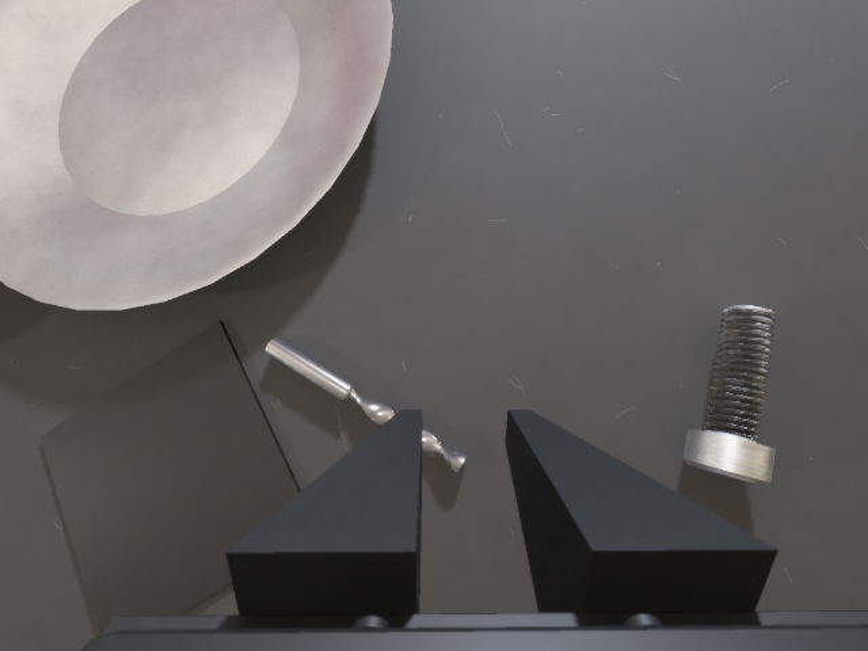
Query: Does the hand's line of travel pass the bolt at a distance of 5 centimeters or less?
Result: no
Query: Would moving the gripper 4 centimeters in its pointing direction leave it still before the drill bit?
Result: yes
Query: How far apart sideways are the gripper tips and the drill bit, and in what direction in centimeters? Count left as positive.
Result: 4.3
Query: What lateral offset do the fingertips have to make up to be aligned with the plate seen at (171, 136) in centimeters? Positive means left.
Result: 14.9
